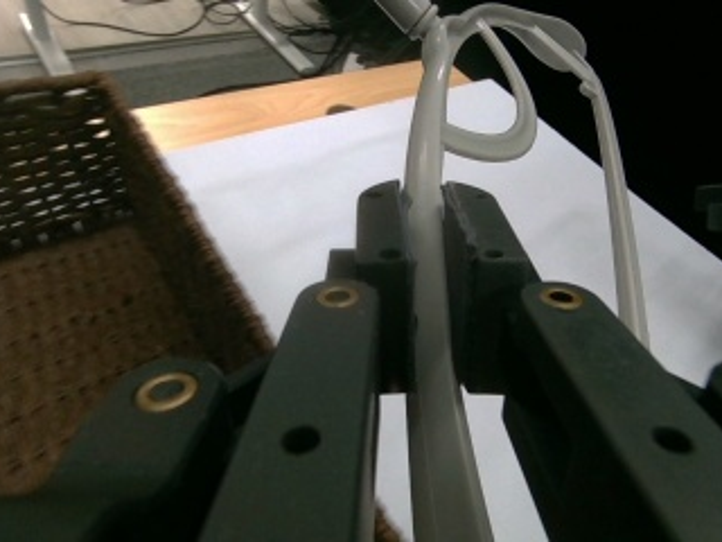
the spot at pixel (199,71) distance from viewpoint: 1820 mm
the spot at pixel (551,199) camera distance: 558 mm
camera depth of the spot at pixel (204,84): 1773 mm
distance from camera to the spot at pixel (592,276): 487 mm
